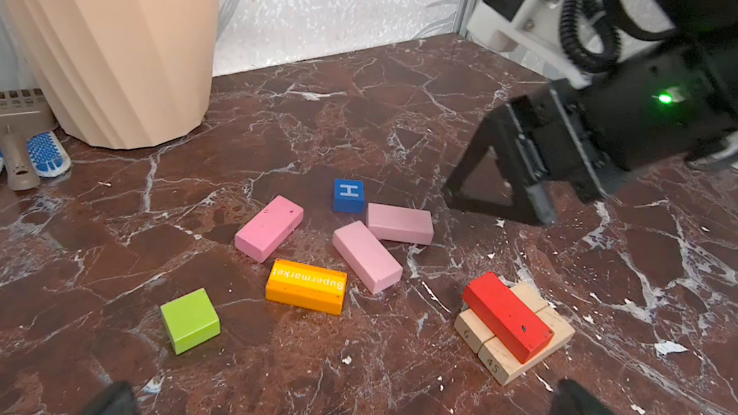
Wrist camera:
> If a strip of tape covers one side edge of the picture far enough to hide the green cube located at (189,315) but not the tan block located at (494,355), which edge is it on: right or left?
Left.
> Suppose the beige flowerpot gets carried past the tan block located at (494,355) to its far side. Would it go right or left across the image?
Right.
> Working up from the photo's lower edge, would the green cube located at (189,315) be met sooner than the beige flowerpot?
Yes.
